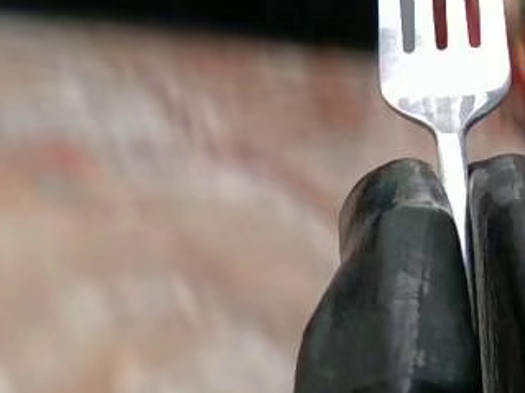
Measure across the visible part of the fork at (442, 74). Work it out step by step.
Actual size ≈ 2.3 cm
Opposite edges: (379, 75), (509, 73)
Size in the image = √((509 - 379)² + (75 - 73)²) = 130 px
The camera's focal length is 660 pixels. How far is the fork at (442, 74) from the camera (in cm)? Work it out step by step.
Distance from the camera = focal length · actual size / size in the image = 660 · 2.3 / 130 = 11.7 cm
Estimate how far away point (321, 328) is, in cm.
6.6
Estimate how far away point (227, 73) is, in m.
0.772
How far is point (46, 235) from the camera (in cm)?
38.7
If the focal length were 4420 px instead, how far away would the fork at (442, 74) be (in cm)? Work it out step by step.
Distance from the camera = focal length · actual size / size in the image = 4420 · 2.3 / 130 = 78.2 cm
